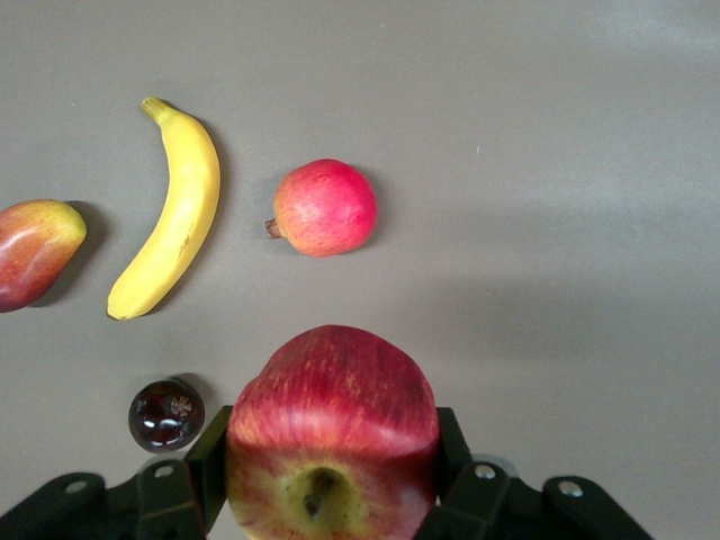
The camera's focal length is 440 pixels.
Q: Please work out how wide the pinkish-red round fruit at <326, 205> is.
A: approx. 75 millimetres
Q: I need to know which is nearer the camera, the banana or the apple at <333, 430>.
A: the apple
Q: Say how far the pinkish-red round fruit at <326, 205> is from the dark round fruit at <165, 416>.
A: approx. 222 millimetres
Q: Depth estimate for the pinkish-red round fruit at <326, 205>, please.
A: approx. 307 millimetres
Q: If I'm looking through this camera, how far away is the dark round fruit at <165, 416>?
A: approx. 358 millimetres
